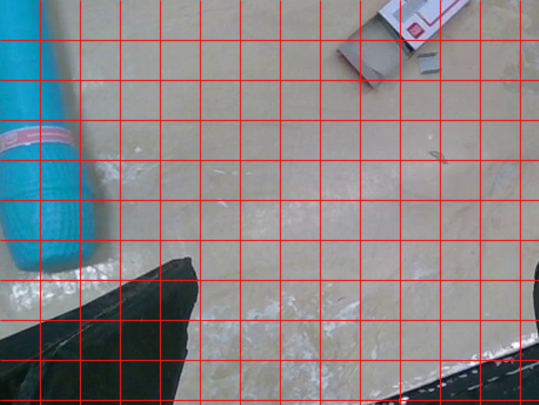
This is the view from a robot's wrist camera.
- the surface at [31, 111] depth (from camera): 32.9 centimetres.
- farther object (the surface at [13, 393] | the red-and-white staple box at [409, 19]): The red-and-white staple box at [409, 19].
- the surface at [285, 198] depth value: 36.9 centimetres.
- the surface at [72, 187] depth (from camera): 32.4 centimetres.
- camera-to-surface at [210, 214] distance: 36.4 centimetres.
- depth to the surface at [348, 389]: 35.4 centimetres.
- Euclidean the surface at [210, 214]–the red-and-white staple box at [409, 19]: 18.5 centimetres.
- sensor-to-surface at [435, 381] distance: 35.7 centimetres.
